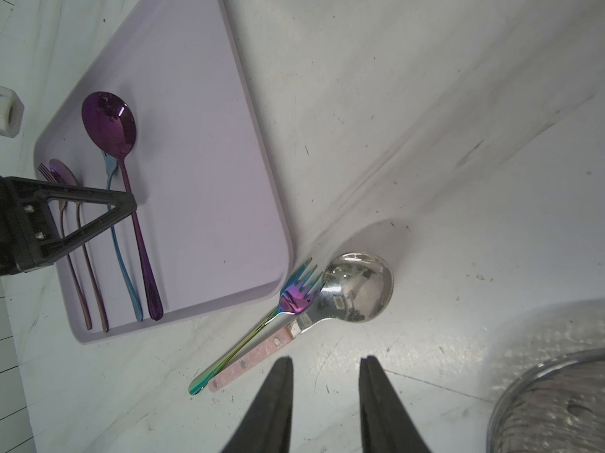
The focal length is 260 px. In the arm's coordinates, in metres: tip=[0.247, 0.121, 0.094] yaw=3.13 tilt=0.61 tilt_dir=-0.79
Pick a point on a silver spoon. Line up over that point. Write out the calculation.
Silver spoon: at (356, 289)
Where the gripper would land: (376, 313)
Offset right in the image: about -0.010 m
Offset up in the image: about 0.013 m
Image right, in the arm's axes = (cos(yaw), sin(yaw)) = (cos(3.13), sin(3.13)) = (-1.000, 0.012)
Image up, in the arm's axes = (-sin(yaw), cos(yaw)) = (-0.012, -1.000)
Move = offset right * image right + offset up * image up = -0.010 * (-1.000, 0.012) + 0.013 * (-0.012, -1.000) = (0.010, -0.013) m
Target = tip + move = (0.247, 0.121) + (0.010, -0.013) = (0.257, 0.108) m
Distance to move = sqrt(0.010^2 + (-0.013)^2) = 0.016 m
Lined up before the move (within 0.02 m)? 0.016 < 0.02, so yes
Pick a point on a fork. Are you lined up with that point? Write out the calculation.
Fork: at (120, 255)
Where the gripper would land: (376, 313)
Offset right in the image: about -0.302 m
Offset up in the image: about 0.005 m
Image right, in the arm's axes = (cos(yaw), sin(yaw)) = (cos(3.13), sin(3.13)) = (-1.000, 0.012)
Image up, in the arm's axes = (-sin(yaw), cos(yaw)) = (-0.012, -1.000)
Move = offset right * image right + offset up * image up = -0.302 * (-1.000, 0.012) + 0.005 * (-0.012, -1.000) = (0.302, -0.009) m
Target = tip + move = (0.247, 0.121) + (0.302, -0.009) = (0.549, 0.112) m
Distance to move = sqrt(0.302^2 + (-0.009)^2) = 0.302 m
Lined up (within 0.02 m)? 0.302 >= 0.02, so no
